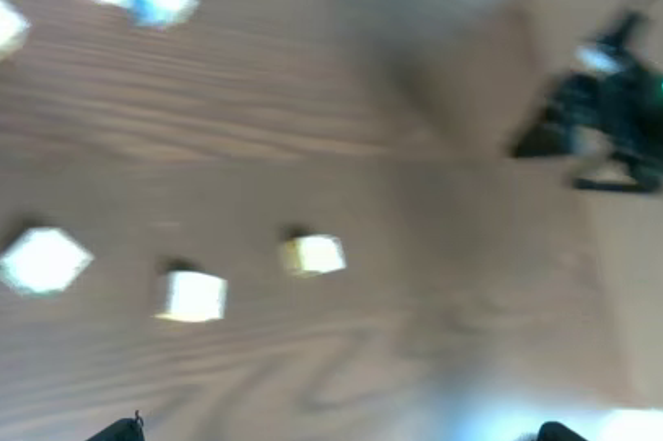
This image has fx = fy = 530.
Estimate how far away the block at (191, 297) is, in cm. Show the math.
Physical size ≈ 3.7 cm
Opposite edges: (189, 321), (195, 270)
Apparent size = √((195 - 189)² + (321 - 270)²) = 51 px
Distance = focal length × physical size / apparent size = 530 × 3.7 / 51 = 38.5 cm
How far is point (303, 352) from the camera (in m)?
0.477
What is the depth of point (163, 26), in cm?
44.7
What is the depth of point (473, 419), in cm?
61.9
